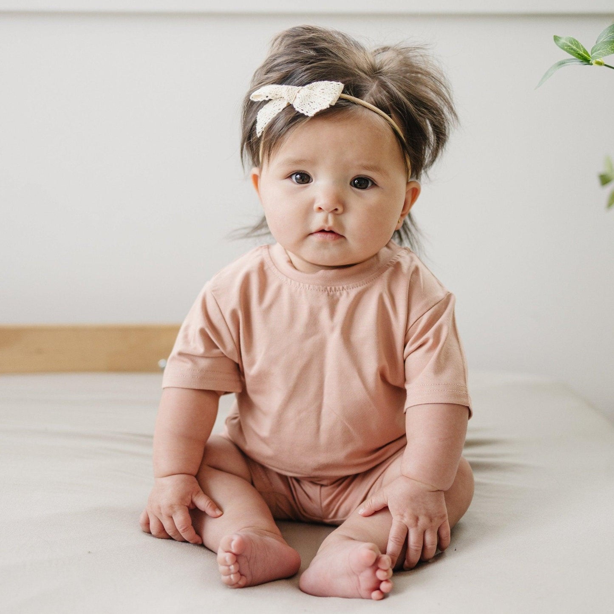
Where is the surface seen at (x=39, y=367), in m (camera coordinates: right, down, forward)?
(-0.54, 0.12, 1.50)

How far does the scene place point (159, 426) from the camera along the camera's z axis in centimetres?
83

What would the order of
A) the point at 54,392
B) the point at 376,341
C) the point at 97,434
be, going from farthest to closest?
the point at 54,392 → the point at 97,434 → the point at 376,341

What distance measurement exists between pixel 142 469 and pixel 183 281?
77 centimetres

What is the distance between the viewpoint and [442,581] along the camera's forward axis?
0.66m

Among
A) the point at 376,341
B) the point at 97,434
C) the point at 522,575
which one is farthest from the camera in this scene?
the point at 97,434

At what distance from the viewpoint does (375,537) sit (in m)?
0.72

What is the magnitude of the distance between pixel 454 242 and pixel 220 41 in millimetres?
666

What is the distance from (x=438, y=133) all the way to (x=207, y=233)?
2.83 ft

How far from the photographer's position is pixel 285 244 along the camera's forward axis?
0.82m

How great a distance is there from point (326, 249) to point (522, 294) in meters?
1.02

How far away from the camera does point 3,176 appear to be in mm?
1627

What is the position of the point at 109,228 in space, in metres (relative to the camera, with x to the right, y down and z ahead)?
(-0.44, -0.17, 1.65)

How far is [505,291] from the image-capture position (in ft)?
5.59

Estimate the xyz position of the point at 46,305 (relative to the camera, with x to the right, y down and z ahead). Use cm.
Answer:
(-58, 0, 167)

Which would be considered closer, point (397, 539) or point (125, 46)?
point (397, 539)

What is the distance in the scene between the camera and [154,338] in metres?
1.51

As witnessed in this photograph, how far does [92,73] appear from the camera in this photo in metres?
1.59

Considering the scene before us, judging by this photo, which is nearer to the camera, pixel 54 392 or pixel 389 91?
pixel 389 91

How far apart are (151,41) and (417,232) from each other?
82 cm

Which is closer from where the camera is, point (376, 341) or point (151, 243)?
point (376, 341)

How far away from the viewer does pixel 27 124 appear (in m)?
1.61

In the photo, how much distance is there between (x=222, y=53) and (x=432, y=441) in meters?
1.10
